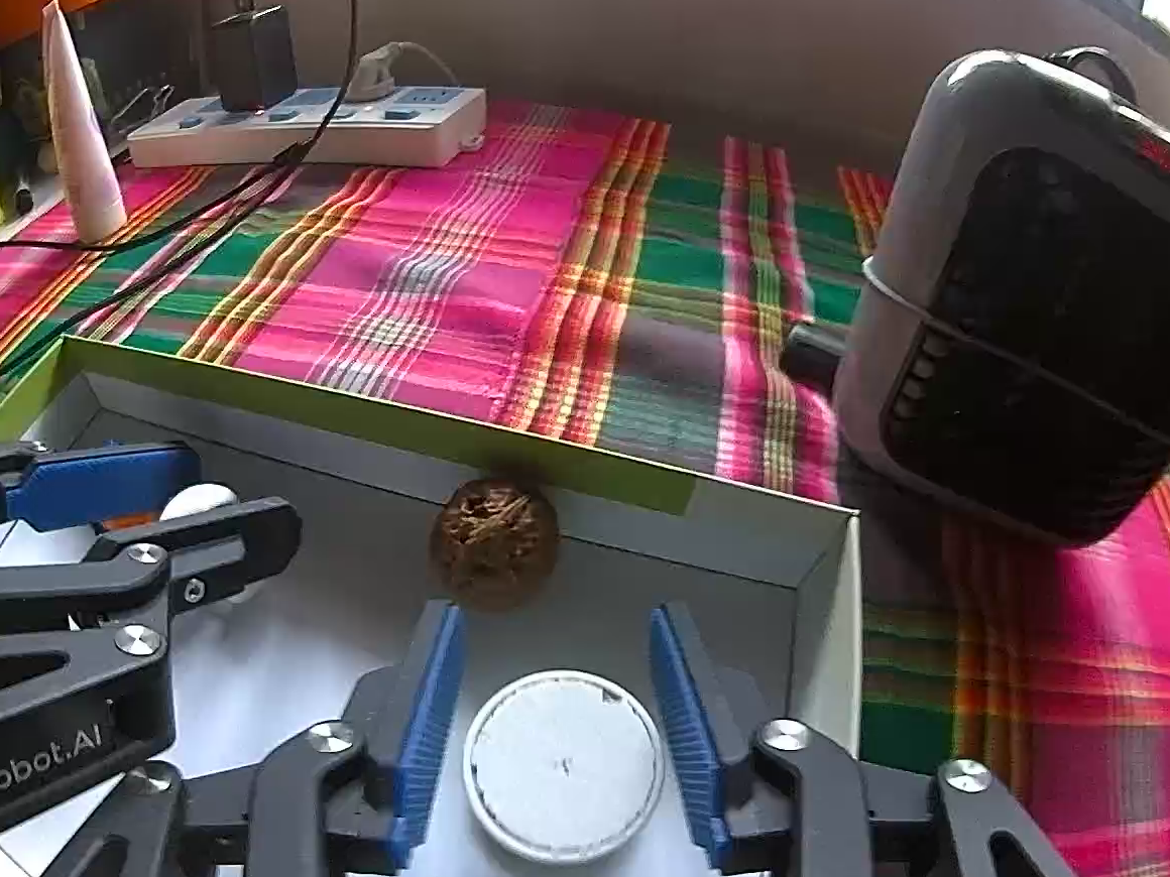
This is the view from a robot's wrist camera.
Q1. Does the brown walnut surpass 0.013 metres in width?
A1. Yes.

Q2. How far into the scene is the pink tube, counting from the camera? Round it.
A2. 0.22 metres.

